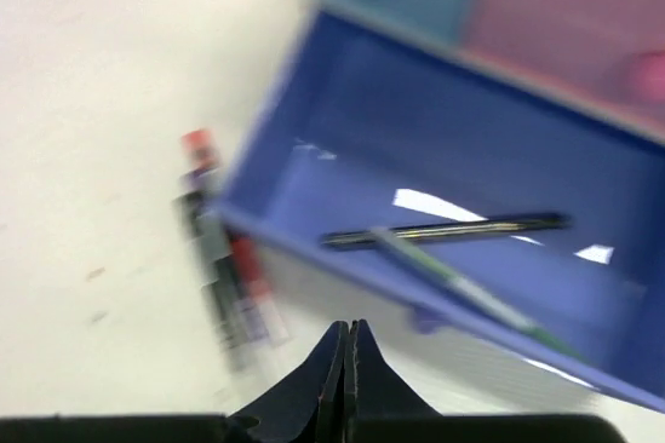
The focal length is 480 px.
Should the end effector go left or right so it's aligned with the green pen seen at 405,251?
Confirmed: right.

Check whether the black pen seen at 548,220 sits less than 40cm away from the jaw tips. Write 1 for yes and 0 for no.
1

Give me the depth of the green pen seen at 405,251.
Estimated at 28.2cm.

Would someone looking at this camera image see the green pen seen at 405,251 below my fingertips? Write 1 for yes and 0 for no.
0.

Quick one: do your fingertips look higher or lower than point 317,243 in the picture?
The fingertips are lower in the picture.

